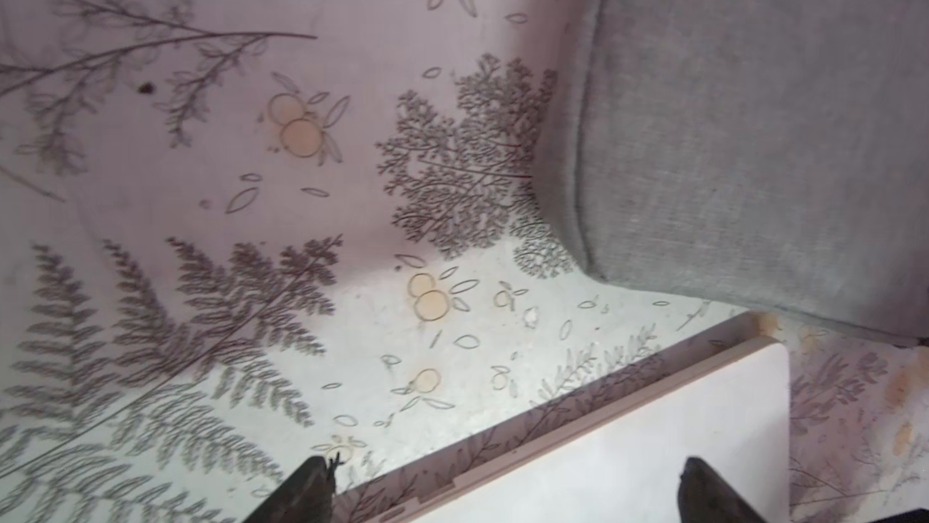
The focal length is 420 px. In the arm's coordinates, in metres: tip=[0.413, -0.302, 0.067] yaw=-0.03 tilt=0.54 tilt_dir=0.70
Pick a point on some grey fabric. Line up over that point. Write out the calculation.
Grey fabric: pixel (815, 108)
Spot straight below the gripper: (453, 370)
Offset right in the picture ≈ 0.115 m
Offset up in the picture ≈ 0.081 m
Picture right, in the arm's axes = (cos(yaw), sin(yaw)) = (cos(-0.03), sin(-0.03)) = (1.000, -0.030)
Picture up, in the arm's axes = (-sin(yaw), cos(yaw)) = (0.030, 1.000)
Move = offset right * picture right + offset up * picture up = 0.115 * (1.000, -0.030) + 0.081 * (0.030, 1.000) = (0.117, 0.078) m
Goal = tip + move = (0.413, -0.302) + (0.117, 0.078) = (0.530, -0.224) m
Distance to move = sqrt(0.117^2 + 0.078^2) = 0.141 m
Lined up already (within 0.02 m)? 0.141 >= 0.02, so no
